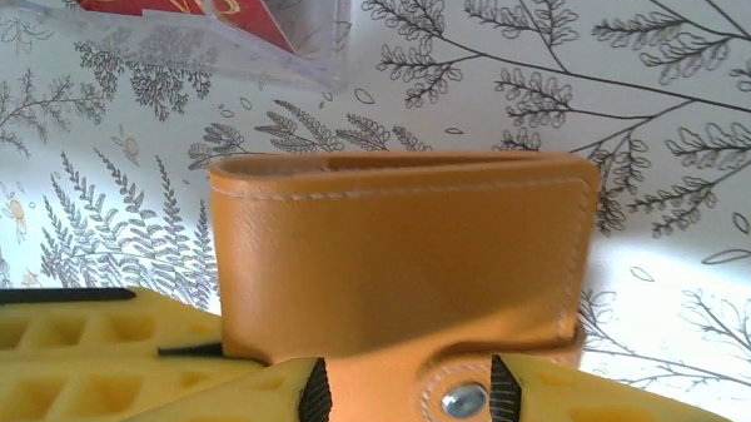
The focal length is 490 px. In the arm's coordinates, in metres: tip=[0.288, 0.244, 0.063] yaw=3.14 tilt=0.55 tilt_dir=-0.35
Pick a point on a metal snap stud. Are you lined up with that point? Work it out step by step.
Metal snap stud: pixel (463, 400)
Where the gripper would land: (434, 350)
Offset right in the picture ≈ 0.004 m
Offset up in the picture ≈ -0.014 m
Picture right, in the arm's axes = (cos(yaw), sin(yaw)) = (cos(3.14), sin(3.14)) = (-1.000, 0.002)
Picture up, in the arm's axes = (-sin(yaw), cos(yaw)) = (-0.002, -1.000)
Move = offset right * picture right + offset up * picture up = 0.004 * (-1.000, 0.002) + (-0.014) * (-0.002, -1.000) = (-0.004, 0.014) m
New position = tip + move = (0.288, 0.244) + (-0.004, 0.014) = (0.284, 0.258) m
Length of the move = sqrt((-0.004)^2 + 0.014^2) = 0.015 m
Lined up (within 0.02 m)? 0.015 < 0.02, so yes
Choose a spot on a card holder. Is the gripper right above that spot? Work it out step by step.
Card holder: pixel (401, 254)
Where the gripper would land: (434, 350)
Offset right in the picture ≈ -0.005 m
Offset up in the picture ≈ 0.023 m
Picture right, in the arm's axes = (cos(yaw), sin(yaw)) = (cos(3.14), sin(3.14)) = (-1.000, 0.002)
Picture up, in the arm's axes = (-sin(yaw), cos(yaw)) = (-0.002, -1.000)
Move = offset right * picture right + offset up * picture up = -0.005 * (-1.000, 0.002) + 0.023 * (-0.002, -1.000) = (0.005, -0.023) m
New position = tip + move = (0.288, 0.244) + (0.005, -0.023) = (0.293, 0.221) m
Length of the move = sqrt(0.005^2 + (-0.023)^2) = 0.024 m
Lined up (within 0.02 m)? 0.024 >= 0.02, so no
